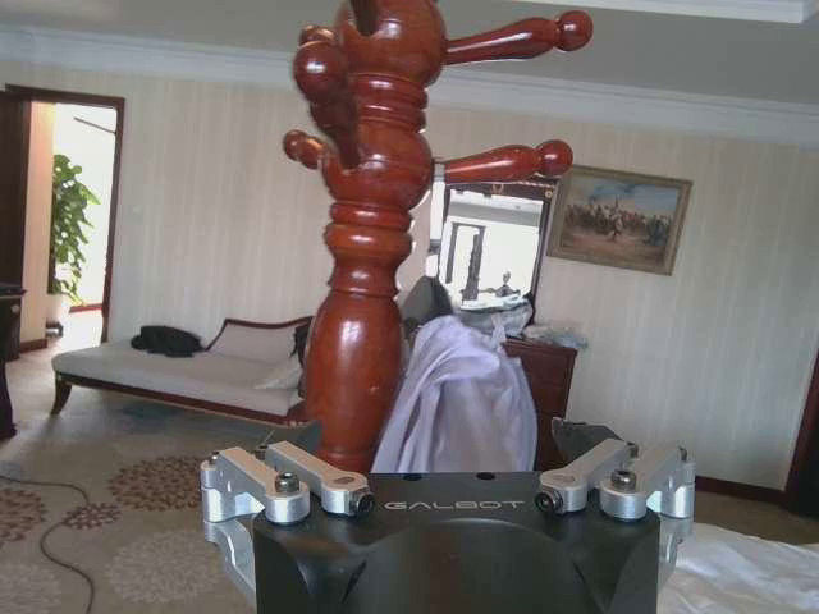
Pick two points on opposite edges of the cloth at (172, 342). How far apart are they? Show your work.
Physical size ≈ 43.3 cm
Edges: (139, 335), (201, 348)
Size in pixels = √((201 − 139)² + (348 − 335)²) = 63 px
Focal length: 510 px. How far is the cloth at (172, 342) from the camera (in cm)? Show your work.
Distance = focal length × physical size ÷ size in pixels = 510 × 43.3 ÷ 63 = 350.5 cm
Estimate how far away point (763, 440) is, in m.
3.339
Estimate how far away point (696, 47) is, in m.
2.570
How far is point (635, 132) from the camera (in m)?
3.255
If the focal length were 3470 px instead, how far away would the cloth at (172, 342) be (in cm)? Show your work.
Distance = focal length × physical size ÷ size in pixels = 3470 × 43.3 ÷ 63 = 2384.9 cm
